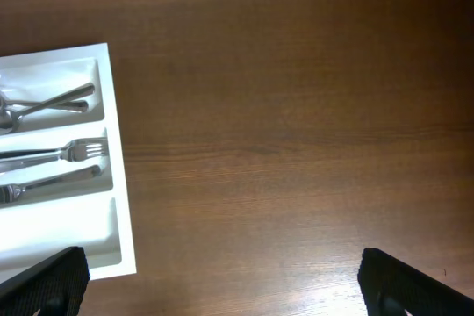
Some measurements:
Question: Does aligning the hand with the fork at (85, 148) involve moving right? True or false?
Answer: False

Question: How much farther forward along the tool axis is the fork at (85, 148) than the fingertips? Answer in a sentence.
Answer: The gripper's remaining advance to be level with the fork at (85, 148) is 0.335 m.

